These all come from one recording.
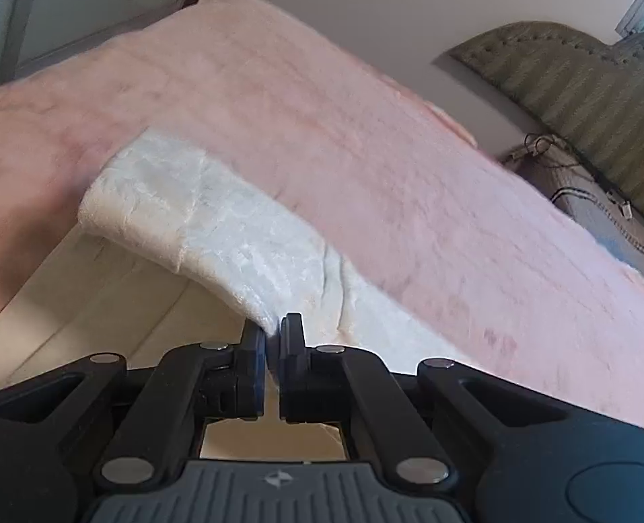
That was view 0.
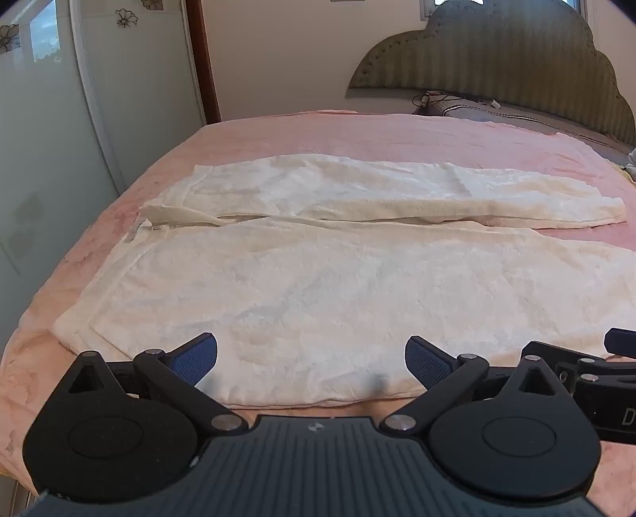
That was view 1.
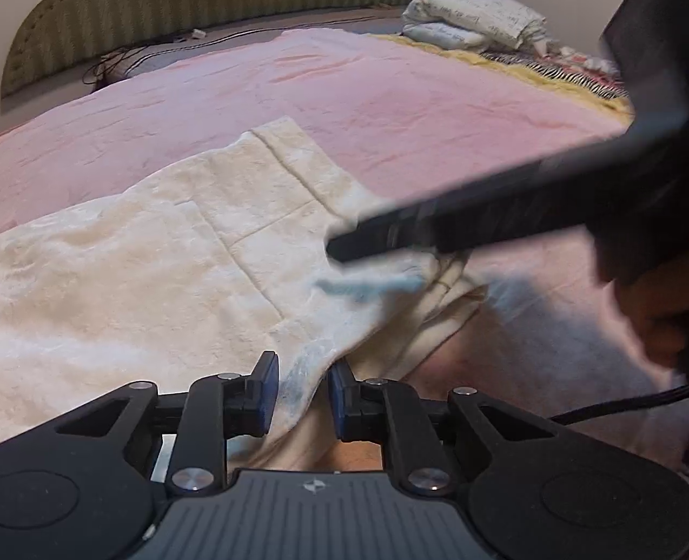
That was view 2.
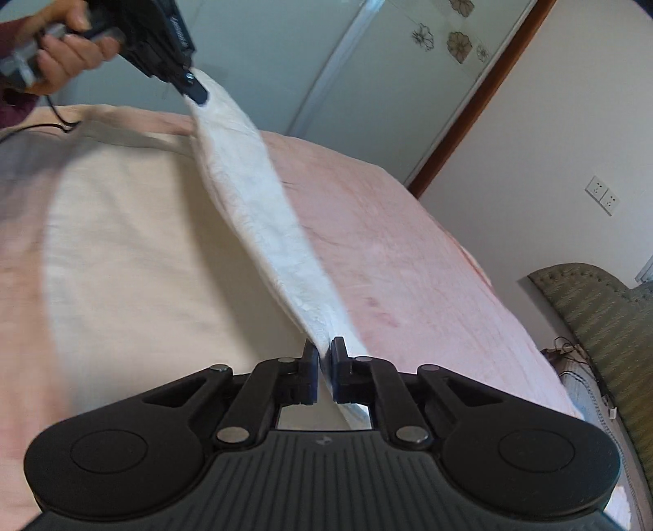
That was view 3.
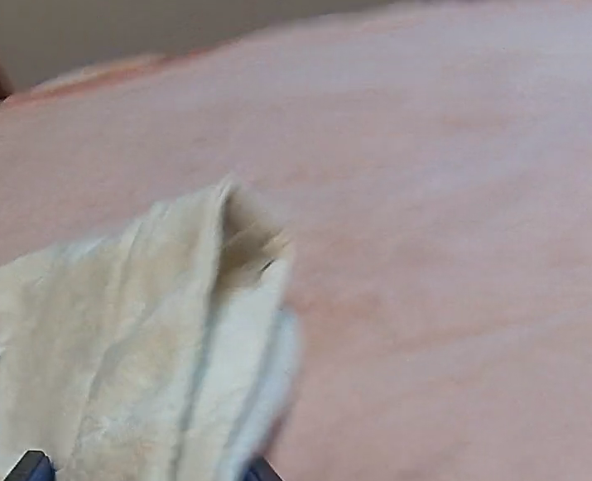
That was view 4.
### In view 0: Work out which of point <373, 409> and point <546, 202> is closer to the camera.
point <373, 409>

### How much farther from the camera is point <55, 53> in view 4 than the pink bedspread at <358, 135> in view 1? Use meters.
0.84

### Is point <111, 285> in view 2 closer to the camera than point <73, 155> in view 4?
yes

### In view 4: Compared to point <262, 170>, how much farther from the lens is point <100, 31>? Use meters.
1.06

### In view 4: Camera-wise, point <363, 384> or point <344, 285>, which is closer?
point <363, 384>

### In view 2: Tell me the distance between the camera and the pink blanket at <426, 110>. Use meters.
0.49

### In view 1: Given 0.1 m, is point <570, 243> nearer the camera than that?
no

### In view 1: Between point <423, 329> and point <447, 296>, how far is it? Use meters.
0.04

